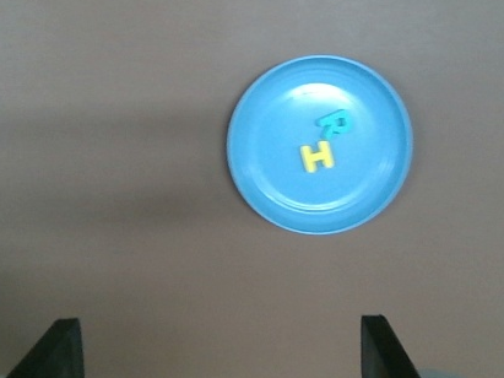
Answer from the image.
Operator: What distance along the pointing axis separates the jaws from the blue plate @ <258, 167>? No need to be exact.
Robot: 15 inches more.
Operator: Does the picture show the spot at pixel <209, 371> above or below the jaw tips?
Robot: In the picture, the spot at pixel <209, 371> is below the jaw tips.
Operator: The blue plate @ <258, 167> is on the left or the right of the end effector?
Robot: My answer: right.
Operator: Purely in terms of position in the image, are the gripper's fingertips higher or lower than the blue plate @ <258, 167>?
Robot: In the image, the gripper's fingertips appear lower than the blue plate @ <258, 167>.
